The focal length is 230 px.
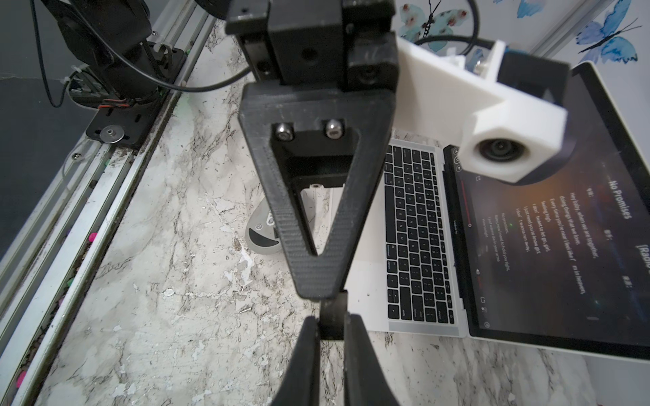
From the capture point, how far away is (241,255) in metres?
0.314

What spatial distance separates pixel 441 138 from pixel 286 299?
0.867 feet

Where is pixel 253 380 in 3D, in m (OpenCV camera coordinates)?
(-0.086, 0.195, 0.266)

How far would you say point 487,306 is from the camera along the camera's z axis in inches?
12.13

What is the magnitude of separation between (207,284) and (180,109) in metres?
0.276

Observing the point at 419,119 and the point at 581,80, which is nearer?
the point at 419,119

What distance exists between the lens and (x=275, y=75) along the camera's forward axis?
94mm

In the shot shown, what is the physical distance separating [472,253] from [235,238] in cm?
34.9

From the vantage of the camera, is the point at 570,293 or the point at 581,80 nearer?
the point at 570,293

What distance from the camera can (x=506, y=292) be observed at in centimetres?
29.2

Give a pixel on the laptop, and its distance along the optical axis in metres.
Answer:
[415,246], 0.356 metres

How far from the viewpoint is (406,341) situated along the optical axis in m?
0.311

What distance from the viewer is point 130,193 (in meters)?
0.323

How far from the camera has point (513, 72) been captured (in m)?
0.104

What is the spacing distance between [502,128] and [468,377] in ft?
1.150

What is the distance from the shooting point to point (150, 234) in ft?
0.998

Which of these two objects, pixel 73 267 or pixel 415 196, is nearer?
pixel 73 267

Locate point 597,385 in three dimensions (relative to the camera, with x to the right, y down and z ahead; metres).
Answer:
(0.395, 0.251, 0.332)
